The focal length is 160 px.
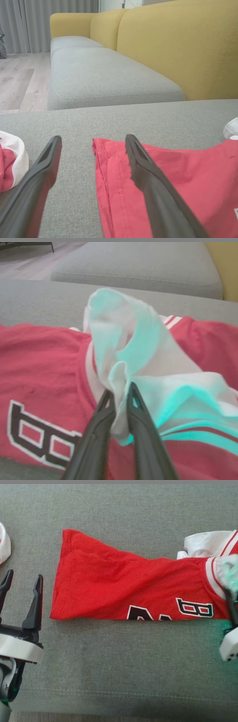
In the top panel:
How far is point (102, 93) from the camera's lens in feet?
1.974

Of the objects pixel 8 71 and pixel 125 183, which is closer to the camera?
pixel 125 183

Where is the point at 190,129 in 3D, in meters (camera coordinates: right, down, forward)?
(0.143, 0.022, 0.350)

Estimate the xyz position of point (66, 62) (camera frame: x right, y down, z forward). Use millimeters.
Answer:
(-308, -336, 924)

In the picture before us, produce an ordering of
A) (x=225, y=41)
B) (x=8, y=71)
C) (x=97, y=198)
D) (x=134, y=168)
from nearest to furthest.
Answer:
(x=134, y=168)
(x=97, y=198)
(x=225, y=41)
(x=8, y=71)

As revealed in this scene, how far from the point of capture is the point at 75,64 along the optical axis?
0.852m

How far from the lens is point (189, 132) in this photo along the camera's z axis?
339mm

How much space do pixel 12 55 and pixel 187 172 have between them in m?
3.624

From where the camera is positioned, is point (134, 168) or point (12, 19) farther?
point (12, 19)

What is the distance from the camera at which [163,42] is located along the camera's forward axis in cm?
91.0

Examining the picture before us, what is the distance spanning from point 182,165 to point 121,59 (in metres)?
0.905

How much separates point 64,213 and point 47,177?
5.35 inches

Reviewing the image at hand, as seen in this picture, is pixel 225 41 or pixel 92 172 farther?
pixel 225 41

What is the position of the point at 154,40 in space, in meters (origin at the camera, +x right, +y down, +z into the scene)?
(0.200, -0.454, 0.990)

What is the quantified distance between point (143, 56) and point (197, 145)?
3.026ft

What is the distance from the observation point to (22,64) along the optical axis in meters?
2.278

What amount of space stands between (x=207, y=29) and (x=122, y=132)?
1.975ft

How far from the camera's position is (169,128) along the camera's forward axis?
1.138ft

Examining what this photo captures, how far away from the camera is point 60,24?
244.3 centimetres

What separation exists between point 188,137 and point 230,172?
0.122m

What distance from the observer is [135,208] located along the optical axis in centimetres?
18.1

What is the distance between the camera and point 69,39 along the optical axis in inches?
82.22

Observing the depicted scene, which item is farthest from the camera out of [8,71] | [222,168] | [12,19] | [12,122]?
[12,19]
